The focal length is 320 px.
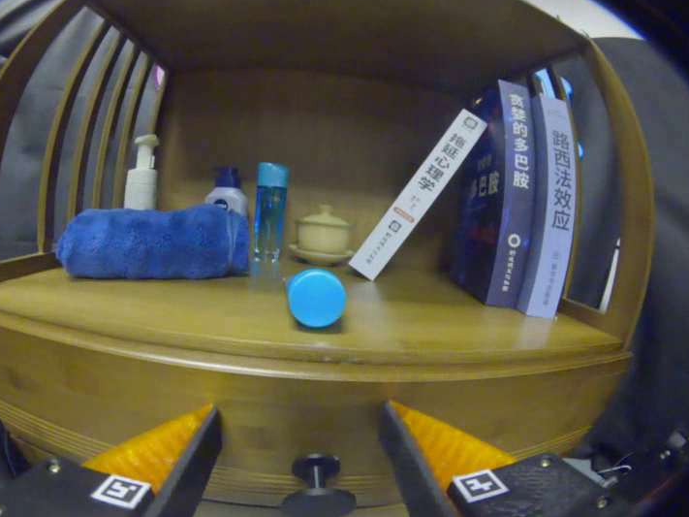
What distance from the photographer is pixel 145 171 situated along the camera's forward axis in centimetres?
34.2

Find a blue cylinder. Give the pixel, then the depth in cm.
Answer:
(316,298), 16.1 cm

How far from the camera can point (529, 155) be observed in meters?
0.256

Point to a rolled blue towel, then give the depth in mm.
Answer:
(151, 242), 209 mm

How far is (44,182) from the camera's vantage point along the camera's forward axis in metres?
0.185

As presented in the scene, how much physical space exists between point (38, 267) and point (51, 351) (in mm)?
153

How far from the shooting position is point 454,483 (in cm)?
6.5

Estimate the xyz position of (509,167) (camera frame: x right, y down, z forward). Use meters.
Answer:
(0.159, -0.103, 0.264)

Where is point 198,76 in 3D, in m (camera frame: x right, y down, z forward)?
(-0.230, -0.371, 0.416)

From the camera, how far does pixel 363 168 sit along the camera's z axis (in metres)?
0.484

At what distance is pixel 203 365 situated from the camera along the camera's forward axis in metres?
0.120

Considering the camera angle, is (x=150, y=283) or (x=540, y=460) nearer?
(x=540, y=460)

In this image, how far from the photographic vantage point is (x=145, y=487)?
0.051 m

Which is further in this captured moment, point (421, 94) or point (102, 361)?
point (421, 94)

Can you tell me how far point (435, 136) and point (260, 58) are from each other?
324 mm

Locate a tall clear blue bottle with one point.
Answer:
[270,213]

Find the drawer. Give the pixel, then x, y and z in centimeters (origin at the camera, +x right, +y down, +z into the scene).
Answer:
(295, 414), at (-2.1, 8.1, 12.7)

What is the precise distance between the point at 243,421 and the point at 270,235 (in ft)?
0.975

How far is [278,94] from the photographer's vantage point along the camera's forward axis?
447 millimetres

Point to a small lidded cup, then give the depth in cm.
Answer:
(324,235), 37.7 cm

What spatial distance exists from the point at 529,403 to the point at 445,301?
0.447ft

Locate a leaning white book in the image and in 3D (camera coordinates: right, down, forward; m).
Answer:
[418, 193], at (0.077, -0.078, 0.318)

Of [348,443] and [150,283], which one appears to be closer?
[348,443]
